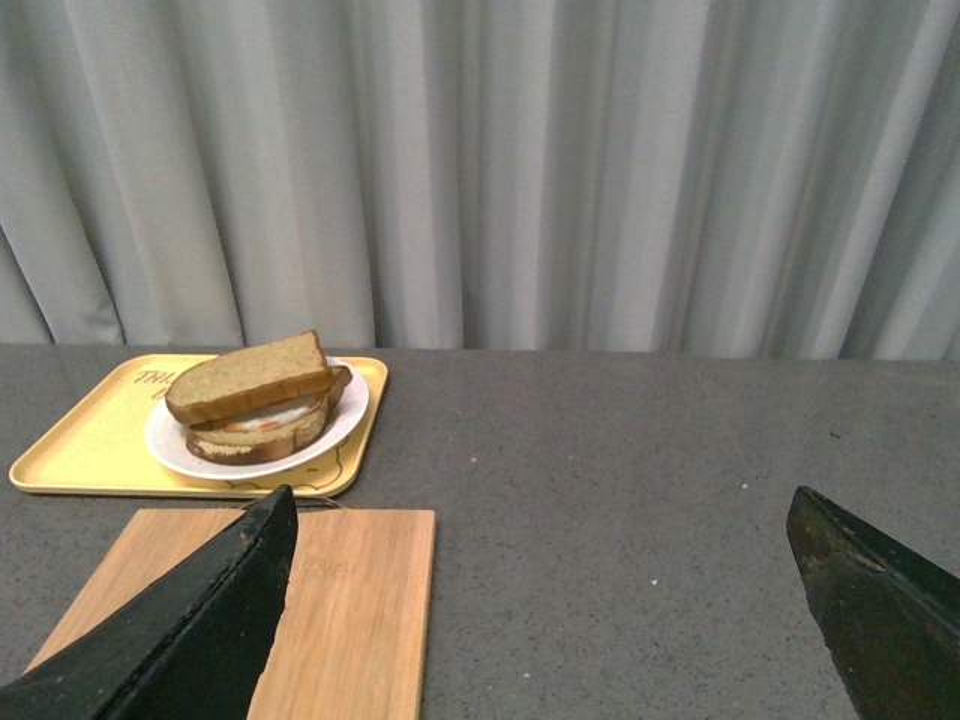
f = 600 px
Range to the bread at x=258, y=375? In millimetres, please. 524 millimetres or so.
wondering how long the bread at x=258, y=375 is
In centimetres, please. Looks like 13.6 centimetres.
